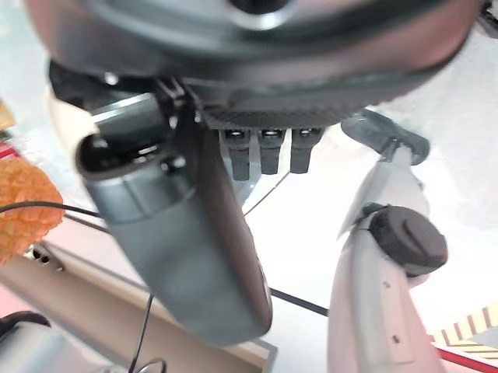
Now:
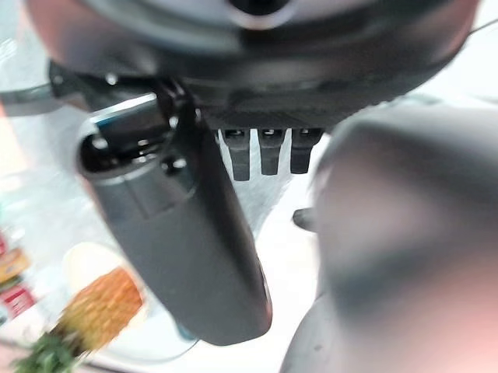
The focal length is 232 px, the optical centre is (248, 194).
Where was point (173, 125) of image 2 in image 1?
on the gripper
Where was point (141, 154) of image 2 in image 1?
on the gripper
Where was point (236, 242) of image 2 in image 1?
on the gripper
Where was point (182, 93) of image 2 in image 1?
on the gripper
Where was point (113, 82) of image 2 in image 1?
on the gripper
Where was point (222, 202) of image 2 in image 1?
on the gripper
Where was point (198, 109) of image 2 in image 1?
on the gripper
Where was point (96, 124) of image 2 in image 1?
on the gripper
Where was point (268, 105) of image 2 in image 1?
on the gripper
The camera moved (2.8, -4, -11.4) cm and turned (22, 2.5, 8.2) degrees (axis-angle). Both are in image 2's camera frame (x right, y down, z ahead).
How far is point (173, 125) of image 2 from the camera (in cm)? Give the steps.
Match in image 1: it moves with the camera, so can't triangulate
Estimated depth: about 5.0 cm
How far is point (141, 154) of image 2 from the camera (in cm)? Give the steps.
Match in image 1: it moves with the camera, so can't triangulate
Estimated depth: about 5.4 cm
